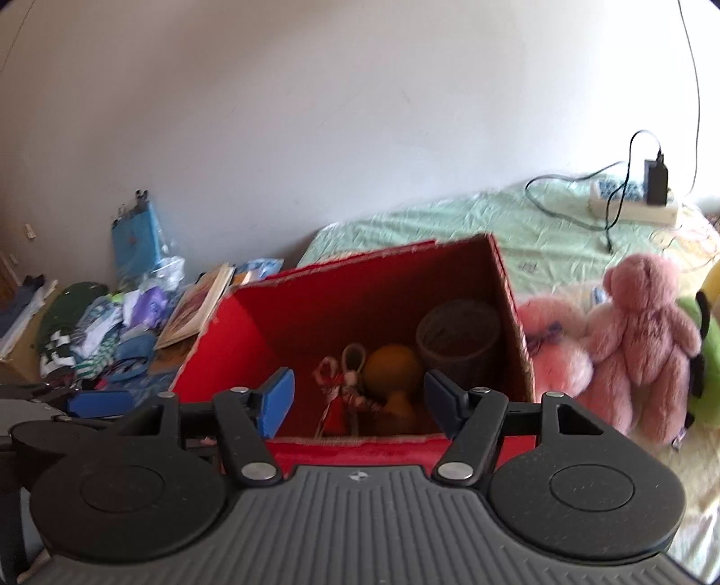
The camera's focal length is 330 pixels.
distance from pixel 116,488 to pixel 330,311? Use inches.
Answer: 13.3 inches
How far off is pixel 451,105 from whoever took this picture? Use inches.
Answer: 21.1 inches
Pixel 409,443 is how far from the camera? Use inches.
Answer: 6.6 inches
Depth estimate for pixel 214,280, please. Use inches.
Answer: 25.3 inches
Who's closer to the camera, pixel 330,311 or pixel 116,488?
Answer: pixel 116,488
What is the direct line distance between pixel 360,189 and pixel 451,105? Use inches.
Answer: 10.2 inches
What distance is there between pixel 81,386 and pixel 214,280? Use inches.
Answer: 18.3 inches
